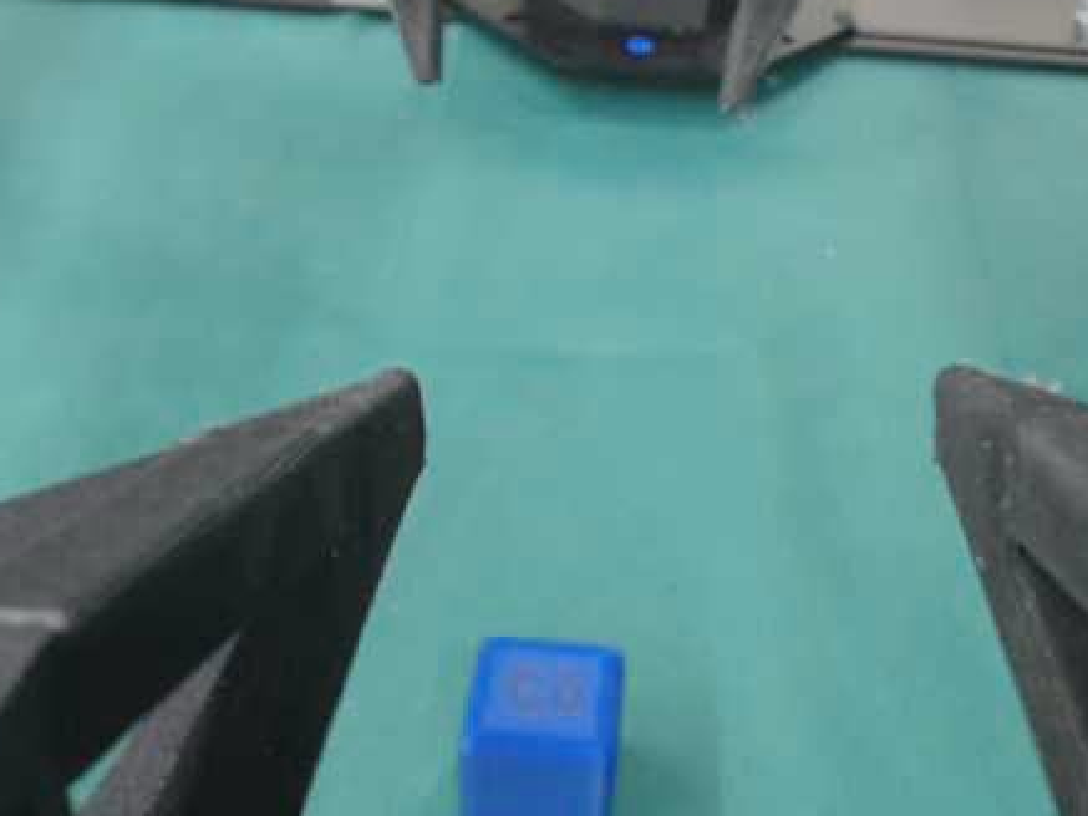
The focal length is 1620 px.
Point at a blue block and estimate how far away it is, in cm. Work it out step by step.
Pixel: (544, 717)
Edges: (464, 734), (616, 747)
Span in pixels = √((616 - 464)² + (747 - 734)²) = 153 px
True span ≈ 3.8 cm
Distance from the camera = focal length × true span / span in pixels = 1620 × 3.8 / 153 = 40.2 cm
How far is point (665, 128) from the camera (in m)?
0.703
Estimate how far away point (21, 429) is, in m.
0.534
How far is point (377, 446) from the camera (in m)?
0.141
